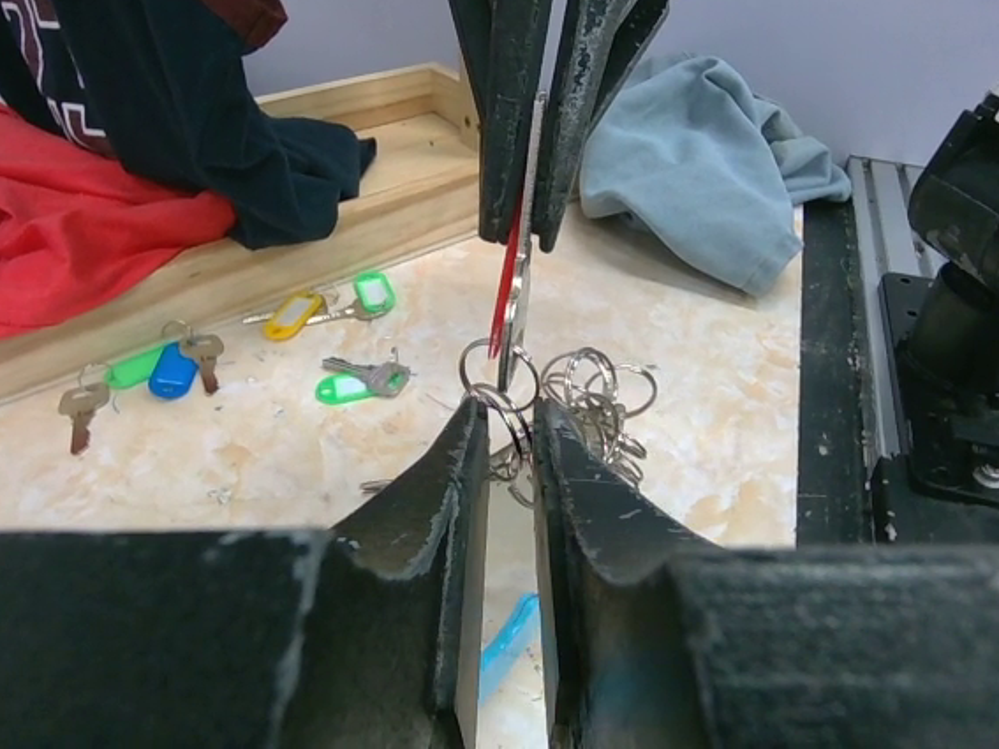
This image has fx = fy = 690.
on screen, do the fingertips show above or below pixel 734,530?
above
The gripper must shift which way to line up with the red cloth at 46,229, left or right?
left
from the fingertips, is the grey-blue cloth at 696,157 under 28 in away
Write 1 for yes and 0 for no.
1
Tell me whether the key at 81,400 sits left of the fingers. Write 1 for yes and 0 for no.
1
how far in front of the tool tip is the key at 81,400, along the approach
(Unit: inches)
5.0 in
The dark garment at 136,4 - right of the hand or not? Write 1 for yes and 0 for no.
0
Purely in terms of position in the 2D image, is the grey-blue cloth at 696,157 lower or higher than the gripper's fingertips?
higher
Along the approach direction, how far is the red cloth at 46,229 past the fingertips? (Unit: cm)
18.6 cm
